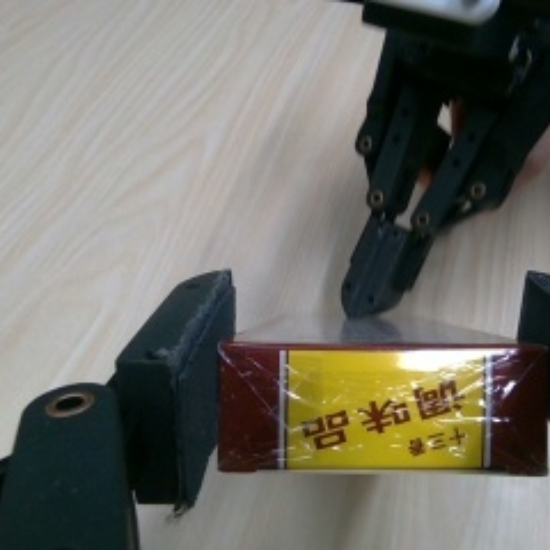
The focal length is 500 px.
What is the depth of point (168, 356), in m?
0.068
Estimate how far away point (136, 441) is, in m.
0.067
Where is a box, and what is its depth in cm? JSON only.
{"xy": [360, 395], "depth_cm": 7.5}
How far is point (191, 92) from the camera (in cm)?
32.7
